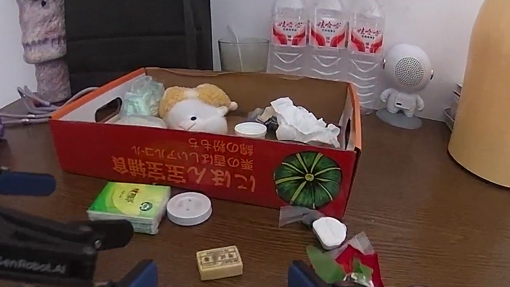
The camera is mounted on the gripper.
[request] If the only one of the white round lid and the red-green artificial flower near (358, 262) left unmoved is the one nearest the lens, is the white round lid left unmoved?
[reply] No.
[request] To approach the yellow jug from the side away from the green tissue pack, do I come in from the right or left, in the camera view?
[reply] Right.
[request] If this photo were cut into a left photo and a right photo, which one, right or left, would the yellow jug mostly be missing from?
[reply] Left.
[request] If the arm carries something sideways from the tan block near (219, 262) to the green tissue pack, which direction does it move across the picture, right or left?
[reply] Left.
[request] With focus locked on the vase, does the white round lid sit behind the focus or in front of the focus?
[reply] In front of the focus.
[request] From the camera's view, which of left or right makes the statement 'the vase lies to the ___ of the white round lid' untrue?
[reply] Right.
